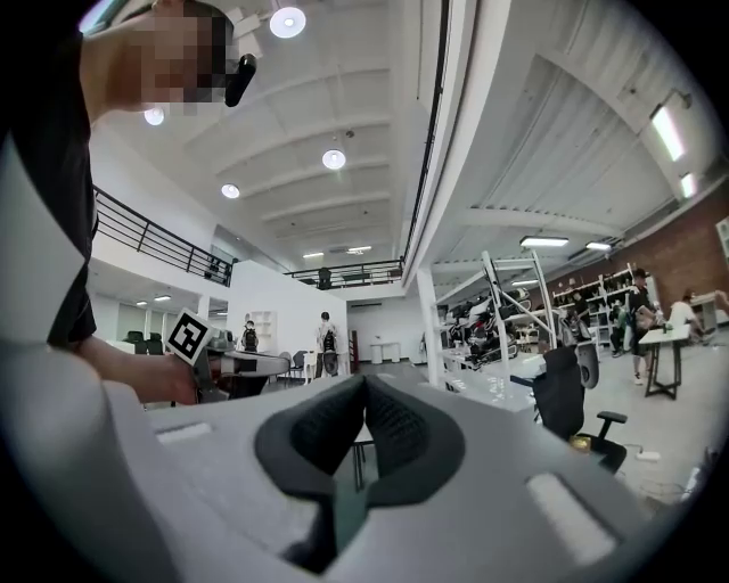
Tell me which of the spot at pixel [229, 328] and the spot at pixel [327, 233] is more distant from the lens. The spot at pixel [327, 233], I'd say.
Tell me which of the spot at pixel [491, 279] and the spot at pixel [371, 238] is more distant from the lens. The spot at pixel [371, 238], I'd say.
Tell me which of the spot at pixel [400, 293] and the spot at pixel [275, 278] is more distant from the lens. The spot at pixel [400, 293], I'd say.
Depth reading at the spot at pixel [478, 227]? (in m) I'd estimate 2.53 meters.
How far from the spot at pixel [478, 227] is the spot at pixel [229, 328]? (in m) Just about 6.89 meters.
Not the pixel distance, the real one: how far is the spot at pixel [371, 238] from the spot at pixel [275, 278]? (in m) Around 5.47 meters.
